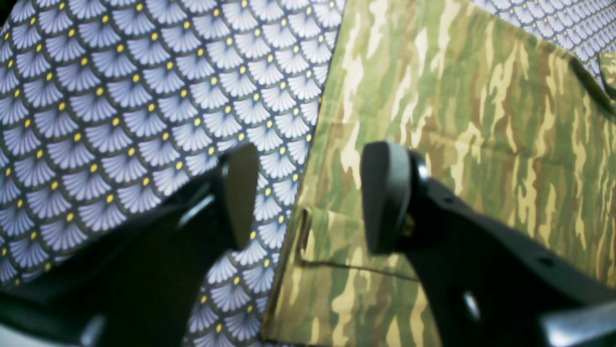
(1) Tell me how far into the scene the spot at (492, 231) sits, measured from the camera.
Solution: The spot at (492, 231) sits about 6.3 centimetres away.
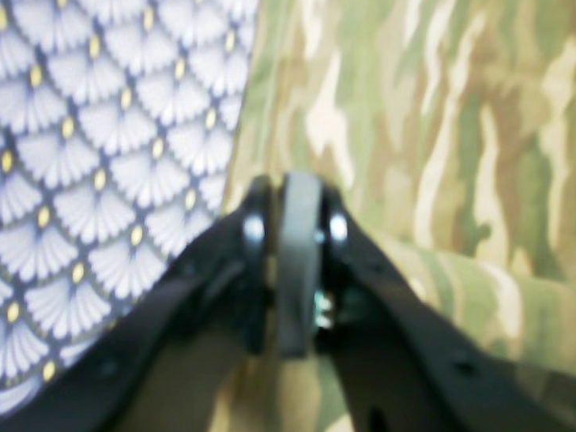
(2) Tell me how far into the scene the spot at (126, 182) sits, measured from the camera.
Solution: The spot at (126, 182) sits about 18.7 centimetres away.
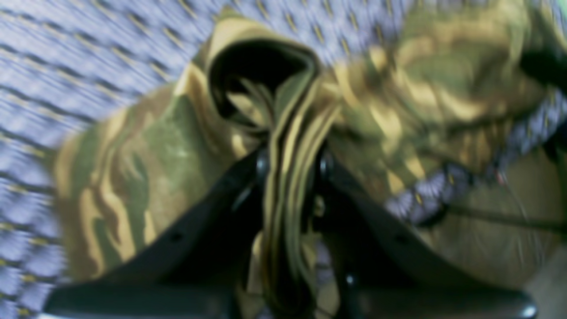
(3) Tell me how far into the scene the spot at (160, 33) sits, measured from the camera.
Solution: The spot at (160, 33) sits about 17.6 centimetres away.
